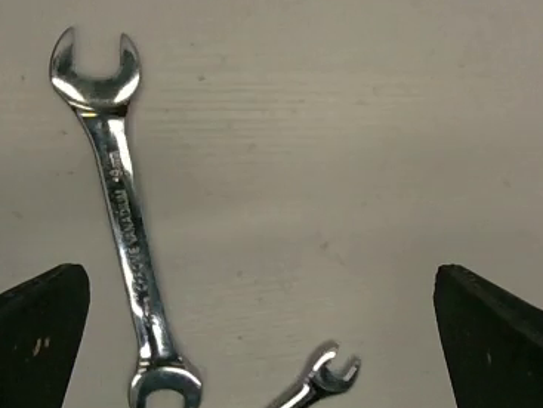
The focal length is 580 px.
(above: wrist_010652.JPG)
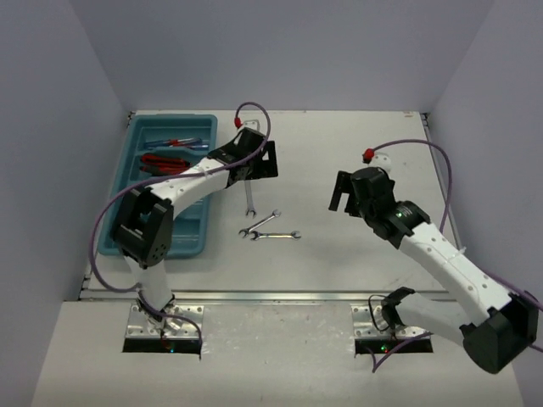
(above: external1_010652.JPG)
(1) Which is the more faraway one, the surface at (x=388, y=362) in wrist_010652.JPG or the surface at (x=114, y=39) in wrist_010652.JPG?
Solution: The surface at (x=388, y=362) in wrist_010652.JPG
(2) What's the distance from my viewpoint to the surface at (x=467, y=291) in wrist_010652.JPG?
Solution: Approximately 122 mm
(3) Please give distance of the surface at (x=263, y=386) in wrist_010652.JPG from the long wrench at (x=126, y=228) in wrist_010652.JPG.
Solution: Approximately 101 mm
